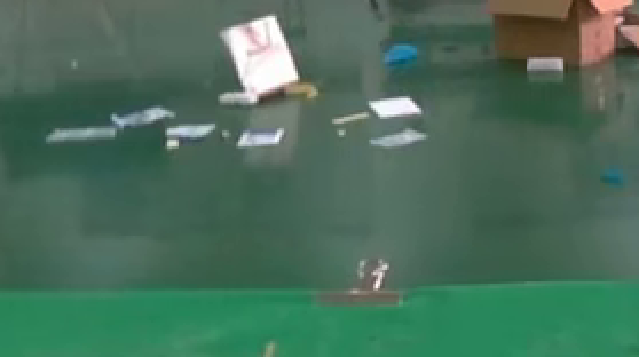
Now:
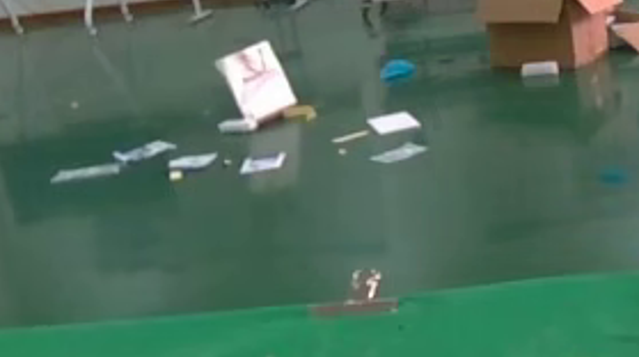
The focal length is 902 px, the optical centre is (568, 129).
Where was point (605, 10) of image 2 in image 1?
[615, 10]
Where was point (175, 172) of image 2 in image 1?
[172, 141]
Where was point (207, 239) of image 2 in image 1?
[199, 210]
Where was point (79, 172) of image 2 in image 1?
[74, 133]
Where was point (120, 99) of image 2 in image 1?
[120, 63]
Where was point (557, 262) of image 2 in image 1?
[550, 260]
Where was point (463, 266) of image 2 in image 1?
[455, 257]
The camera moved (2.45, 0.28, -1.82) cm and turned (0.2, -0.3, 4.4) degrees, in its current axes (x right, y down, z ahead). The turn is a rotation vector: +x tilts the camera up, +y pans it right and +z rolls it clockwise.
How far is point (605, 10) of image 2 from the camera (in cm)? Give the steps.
Match in image 1: (615, 10)
Lens distortion: small
Without the rotation = (615, 10) rotated by (-0.2, 0.3, -4.4) degrees = (611, 10)
Parallax in x = 611 - 605 = 6 px, too small to triangulate
Depth: about 461.0 cm
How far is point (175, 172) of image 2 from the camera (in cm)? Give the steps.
Match in image 1: (172, 141)
Lens distortion: small
Without the rotation = (172, 141) rotated by (-0.2, 0.3, -4.4) degrees = (180, 174)
Parallax in x = 180 - 175 = 5 px, too small to triangulate
Depth: about 387.8 cm
